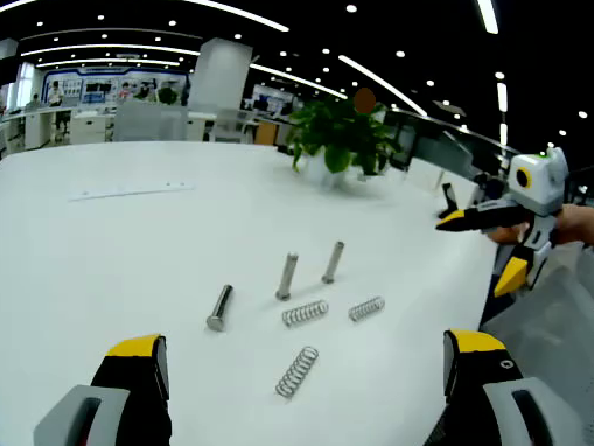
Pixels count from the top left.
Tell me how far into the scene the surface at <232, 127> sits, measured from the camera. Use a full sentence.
In this image, the depth of the surface at <232, 127> is roughly 304.5cm.
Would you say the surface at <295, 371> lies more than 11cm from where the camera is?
Yes.
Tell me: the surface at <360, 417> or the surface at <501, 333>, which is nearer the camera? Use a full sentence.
In this photo, of the surface at <360, 417> and the surface at <501, 333>, the one closer to the camera is the surface at <360, 417>.
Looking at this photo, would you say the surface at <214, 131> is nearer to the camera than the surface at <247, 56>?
Yes.
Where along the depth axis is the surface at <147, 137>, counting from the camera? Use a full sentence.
The surface at <147, 137> appears at a camera distance of 111.4cm.
